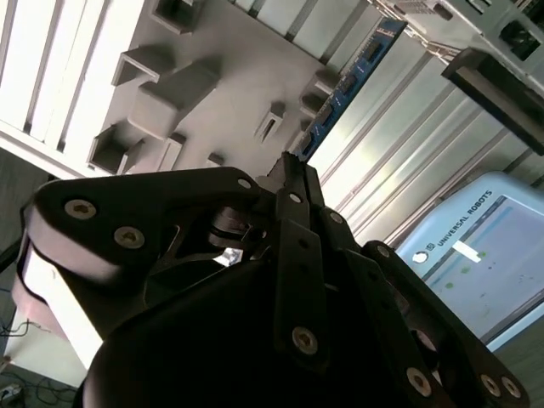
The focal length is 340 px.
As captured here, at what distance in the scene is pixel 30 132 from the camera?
387 millimetres

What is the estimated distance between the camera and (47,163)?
406 mm

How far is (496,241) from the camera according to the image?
381 mm

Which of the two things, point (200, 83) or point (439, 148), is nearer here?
point (200, 83)

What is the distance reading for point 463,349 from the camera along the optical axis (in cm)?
9.0

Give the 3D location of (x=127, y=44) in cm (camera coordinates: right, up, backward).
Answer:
(-14.1, 15.4, -32.9)

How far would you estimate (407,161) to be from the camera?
37.0 cm

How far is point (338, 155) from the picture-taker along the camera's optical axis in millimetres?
373

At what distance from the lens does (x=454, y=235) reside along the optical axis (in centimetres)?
37.1

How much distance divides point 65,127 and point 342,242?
0.382 m

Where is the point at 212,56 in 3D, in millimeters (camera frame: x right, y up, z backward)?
(-56, 140, -324)

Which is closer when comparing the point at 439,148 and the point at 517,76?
the point at 517,76

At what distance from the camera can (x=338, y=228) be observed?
126mm

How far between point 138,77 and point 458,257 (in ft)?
1.326

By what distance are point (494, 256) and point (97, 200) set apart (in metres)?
0.441

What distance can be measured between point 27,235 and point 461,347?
4.43 inches

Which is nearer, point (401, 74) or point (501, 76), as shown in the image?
point (501, 76)
